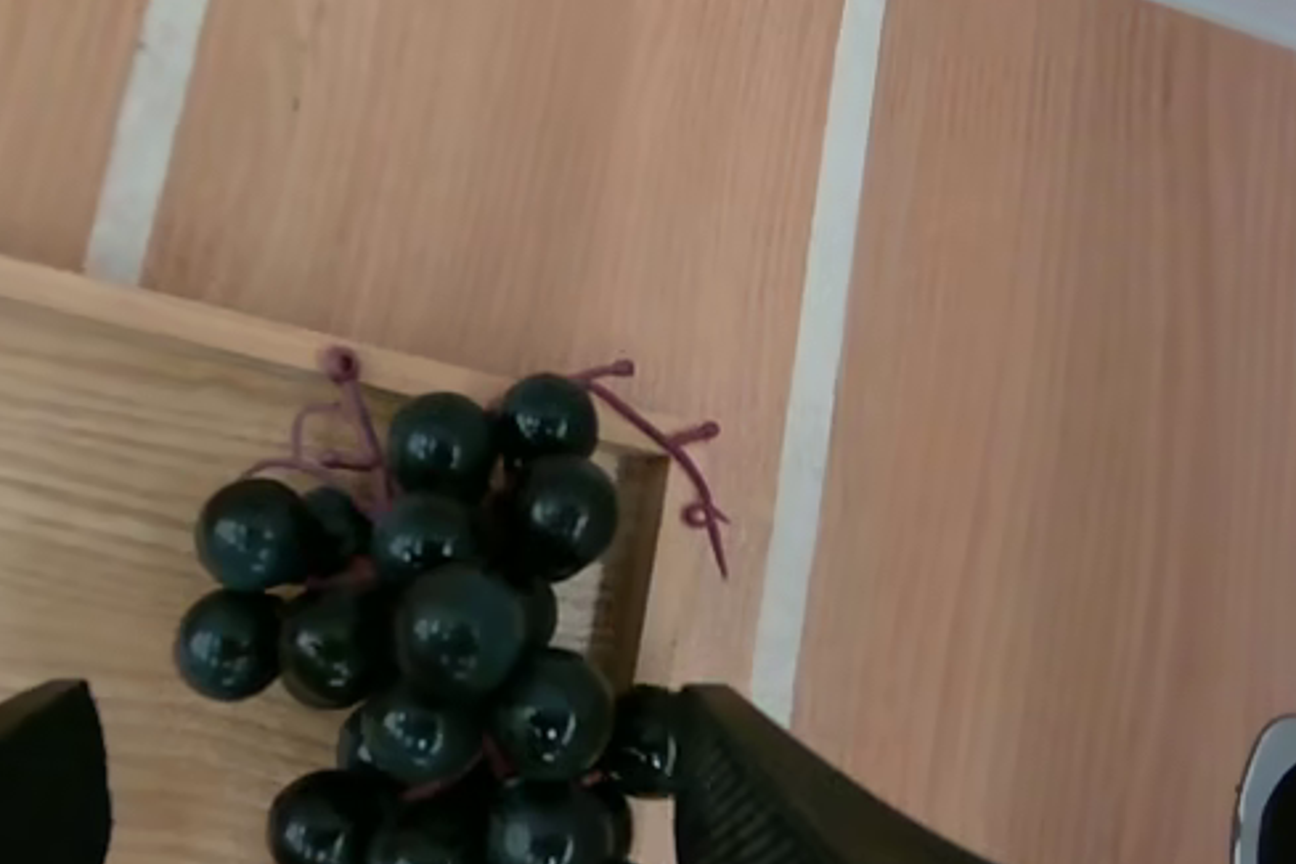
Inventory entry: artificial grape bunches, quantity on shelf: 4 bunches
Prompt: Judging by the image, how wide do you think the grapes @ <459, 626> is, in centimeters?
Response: 2.1 cm

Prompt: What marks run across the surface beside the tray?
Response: Pale, whitish straight stripes run across the wood-grain surface.

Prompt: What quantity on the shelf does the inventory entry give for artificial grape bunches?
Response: 4 bunches

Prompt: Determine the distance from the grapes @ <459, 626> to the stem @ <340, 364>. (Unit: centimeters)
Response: 6.6 cm

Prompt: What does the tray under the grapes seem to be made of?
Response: Light-coloured wood

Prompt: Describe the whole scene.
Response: A bunch of dark, shiny grapes with purplish stems lies over the corner of a shallow wooden tray. The tray sits on a wood-grain surface with pale stripes. Dark gripper fingers come in from the bottom of the view.

